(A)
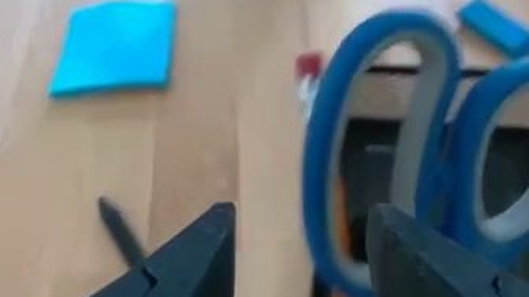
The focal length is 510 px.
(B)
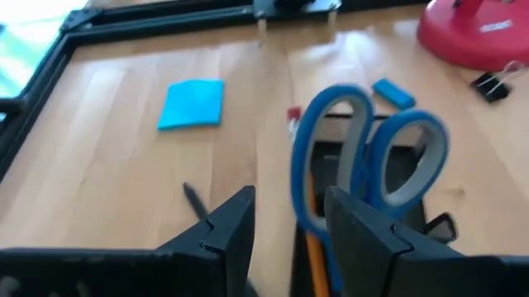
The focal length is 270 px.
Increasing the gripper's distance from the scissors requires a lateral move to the left.
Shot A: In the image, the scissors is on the right.
